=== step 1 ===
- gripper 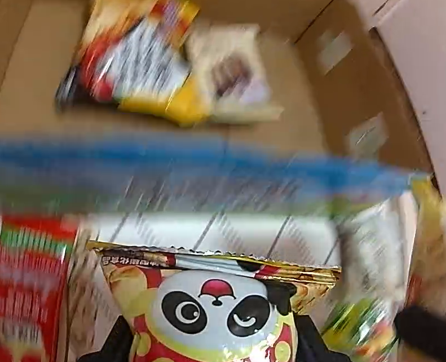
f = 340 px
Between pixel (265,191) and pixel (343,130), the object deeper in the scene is pixel (343,130).
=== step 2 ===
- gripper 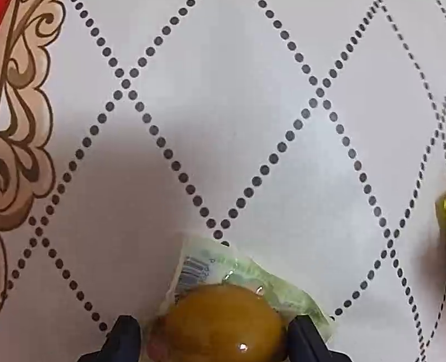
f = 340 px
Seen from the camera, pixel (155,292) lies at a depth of 11.7 cm.
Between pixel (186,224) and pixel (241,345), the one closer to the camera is pixel (241,345).
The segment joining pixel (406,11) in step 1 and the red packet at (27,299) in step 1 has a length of 235.6 cm.
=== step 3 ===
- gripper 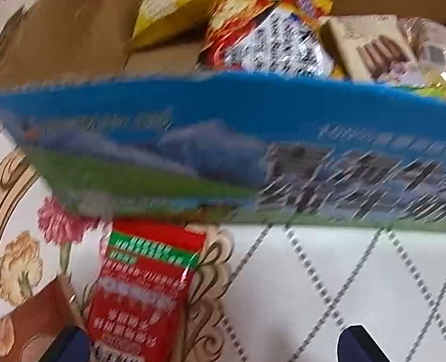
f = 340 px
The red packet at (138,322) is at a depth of 17.7 cm.
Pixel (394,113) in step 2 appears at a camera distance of 13.4 cm.
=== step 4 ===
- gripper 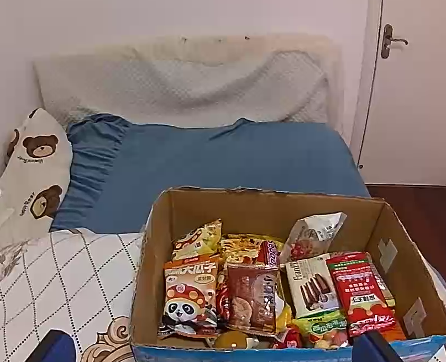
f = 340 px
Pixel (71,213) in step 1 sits 22.5 cm from the camera.
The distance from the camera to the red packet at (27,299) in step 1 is 19.6 cm.
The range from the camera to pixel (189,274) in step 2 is 11.5 cm.
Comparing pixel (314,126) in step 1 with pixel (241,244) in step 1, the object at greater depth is pixel (314,126) in step 1.
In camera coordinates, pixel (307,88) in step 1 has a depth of 37.8 cm.
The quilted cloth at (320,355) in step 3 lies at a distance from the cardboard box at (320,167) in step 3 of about 10.0 cm.
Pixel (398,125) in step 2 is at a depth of 13.5 cm.
